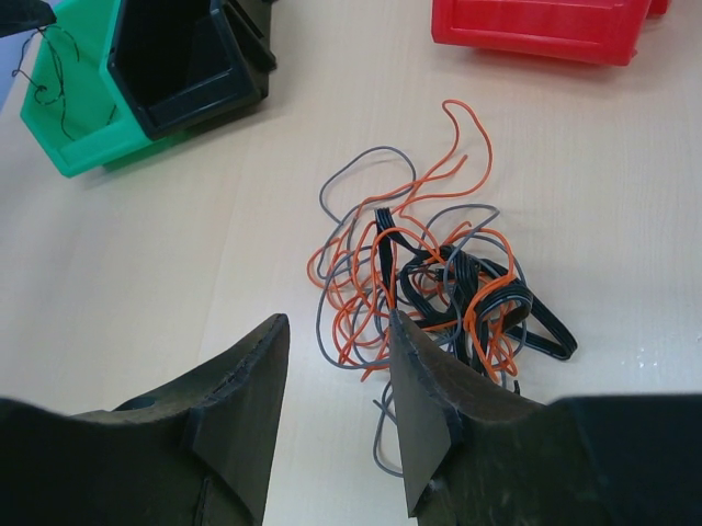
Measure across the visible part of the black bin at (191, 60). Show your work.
True size ~ 13.5 cm
Opposite edges: (109, 69), (272, 69)
Apparent size = 272 - 109 = 163 px
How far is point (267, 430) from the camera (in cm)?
10.6
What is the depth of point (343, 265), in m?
0.29
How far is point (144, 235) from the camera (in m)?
0.39
